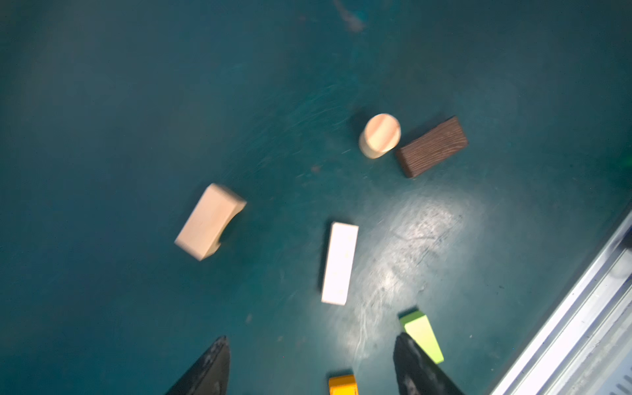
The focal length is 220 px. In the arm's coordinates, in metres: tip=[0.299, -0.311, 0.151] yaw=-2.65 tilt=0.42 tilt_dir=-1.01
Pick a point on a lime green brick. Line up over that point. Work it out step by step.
Lime green brick: pixel (415, 323)
Spot straight below the gripper: (312, 263)
Error right in the picture ≈ 0.107 m
Error up in the picture ≈ -0.055 m
Picture right, in the arm's axes = (cos(yaw), sin(yaw)) = (cos(-2.65), sin(-2.65)) = (-0.882, -0.472)
Picture up, in the arm's axes = (-sin(yaw), cos(yaw)) = (0.472, -0.882)
Move = error right × picture right + error up × picture up = 0.107 × (-0.882, -0.472) + (-0.055) × (0.472, -0.882) = (-0.120, -0.002) m
Goal = tip + move = (0.299, -0.311) + (-0.120, -0.002) = (0.179, -0.313) m
Distance to move = √((-0.120)² + (-0.002)²) = 0.120 m
Lined up before the move (within 0.02 m)? 0.120 ≥ 0.02, so no
